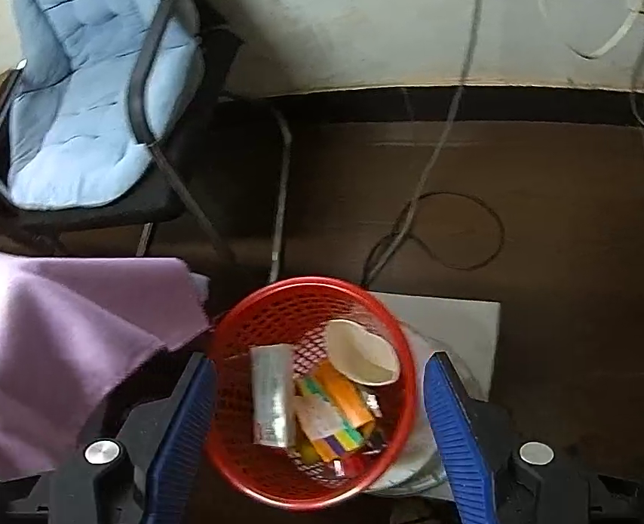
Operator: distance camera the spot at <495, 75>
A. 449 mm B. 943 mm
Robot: B.
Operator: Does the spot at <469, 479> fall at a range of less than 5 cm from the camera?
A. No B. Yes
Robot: A.
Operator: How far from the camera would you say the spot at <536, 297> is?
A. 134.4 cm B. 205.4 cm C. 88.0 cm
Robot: C.
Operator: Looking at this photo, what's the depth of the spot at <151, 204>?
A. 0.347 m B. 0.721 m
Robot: B.
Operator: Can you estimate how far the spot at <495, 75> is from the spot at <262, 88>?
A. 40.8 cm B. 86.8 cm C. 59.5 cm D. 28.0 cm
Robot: C.
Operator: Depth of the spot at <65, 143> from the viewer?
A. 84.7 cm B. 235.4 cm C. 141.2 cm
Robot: A.
